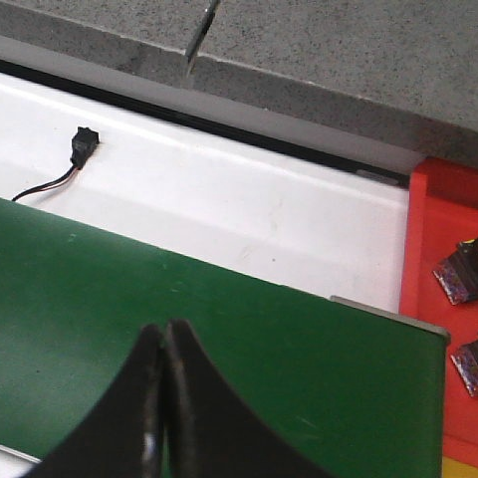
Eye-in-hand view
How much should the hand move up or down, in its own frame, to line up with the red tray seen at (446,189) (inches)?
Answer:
Move 2.0 inches down.
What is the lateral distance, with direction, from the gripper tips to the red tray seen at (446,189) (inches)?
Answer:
Something like 9.9 inches to the right.
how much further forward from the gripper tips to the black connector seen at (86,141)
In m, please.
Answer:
It's 0.355 meters.
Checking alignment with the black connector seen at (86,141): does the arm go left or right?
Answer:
Left, that's it.
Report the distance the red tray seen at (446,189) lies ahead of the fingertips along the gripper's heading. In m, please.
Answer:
Estimated 0.318 meters.
